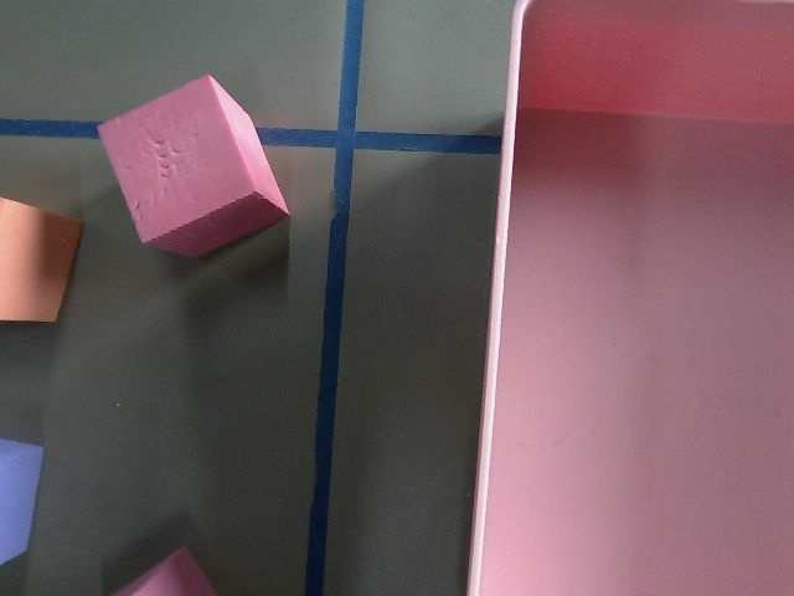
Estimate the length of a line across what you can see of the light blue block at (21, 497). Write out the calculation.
True size ≈ 6.2 cm
Edges: (21, 443), (21, 553)
Apparent size = 553 - 443 = 110 px
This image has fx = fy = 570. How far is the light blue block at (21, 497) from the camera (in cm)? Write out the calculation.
Depth = focal length · true size / apparent size = 570 · 6.2 / 110 = 32.1 cm
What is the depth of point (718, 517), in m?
0.298
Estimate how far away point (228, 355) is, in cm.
32.3
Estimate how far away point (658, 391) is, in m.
0.304
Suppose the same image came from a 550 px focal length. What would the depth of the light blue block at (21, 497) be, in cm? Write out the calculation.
Depth = focal length · true size / apparent size = 550 · 6.2 / 110 = 31.0 cm
